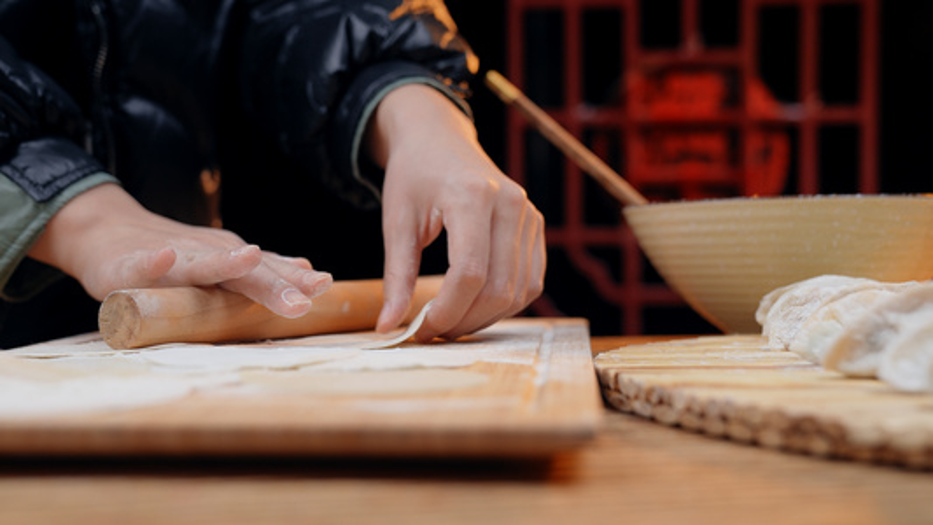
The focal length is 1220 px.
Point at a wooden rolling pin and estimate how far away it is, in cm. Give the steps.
Location: (242, 315)
Opposite edges: (98, 322), (434, 294)
Span in pixels = sqrt((434 - 98)**2 + (322 - 294)**2) = 337 px
Real span ~ 20.0 cm
Depth = focal length * real span / span in pixels = 1220 * 20.0 / 337 = 72.4 cm
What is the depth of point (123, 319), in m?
0.687
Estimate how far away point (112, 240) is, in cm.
77.0
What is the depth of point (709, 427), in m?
0.547
